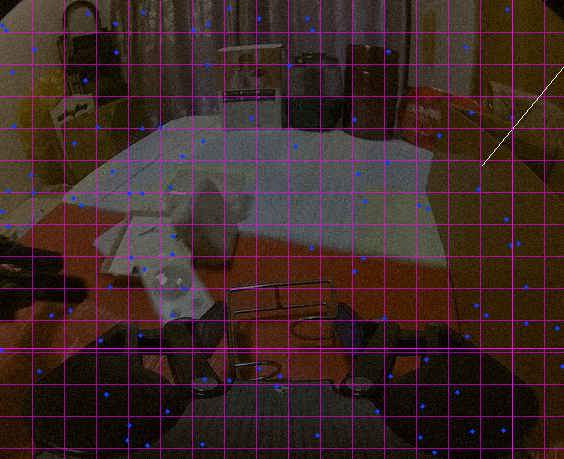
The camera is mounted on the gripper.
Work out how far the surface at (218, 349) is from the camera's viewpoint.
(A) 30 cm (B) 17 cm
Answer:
(B) 17 cm
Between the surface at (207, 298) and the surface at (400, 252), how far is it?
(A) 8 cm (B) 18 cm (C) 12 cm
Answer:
(B) 18 cm
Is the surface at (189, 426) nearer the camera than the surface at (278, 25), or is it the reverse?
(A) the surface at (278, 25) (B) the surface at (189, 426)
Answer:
(B) the surface at (189, 426)
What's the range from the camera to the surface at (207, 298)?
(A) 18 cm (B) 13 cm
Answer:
(A) 18 cm
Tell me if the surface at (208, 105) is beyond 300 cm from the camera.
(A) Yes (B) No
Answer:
(B) No
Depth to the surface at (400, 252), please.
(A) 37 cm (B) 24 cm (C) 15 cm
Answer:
(B) 24 cm
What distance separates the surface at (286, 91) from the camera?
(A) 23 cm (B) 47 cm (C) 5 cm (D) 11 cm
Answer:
(B) 47 cm
